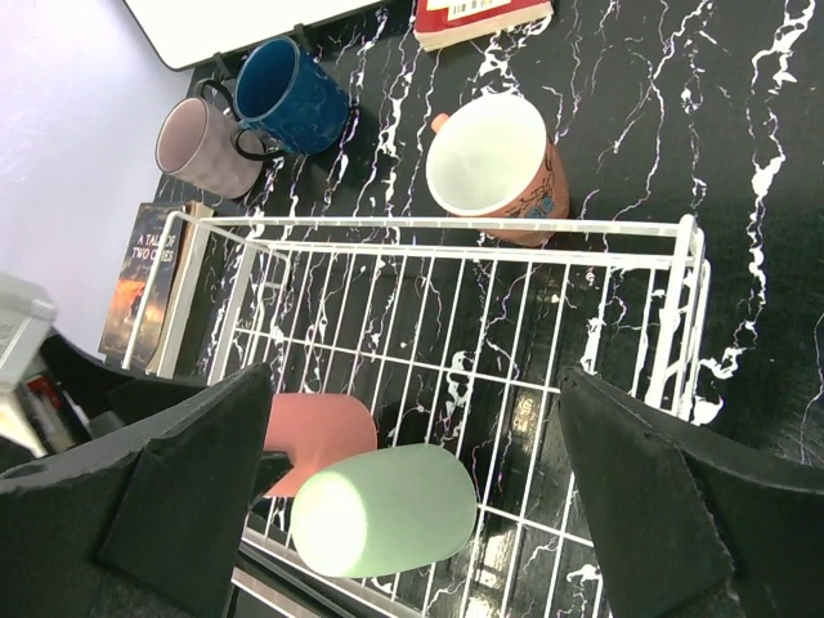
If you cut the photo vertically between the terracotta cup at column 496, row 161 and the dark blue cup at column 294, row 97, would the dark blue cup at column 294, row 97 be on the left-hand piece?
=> Yes
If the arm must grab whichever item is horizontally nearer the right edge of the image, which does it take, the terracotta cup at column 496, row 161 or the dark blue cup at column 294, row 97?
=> The terracotta cup
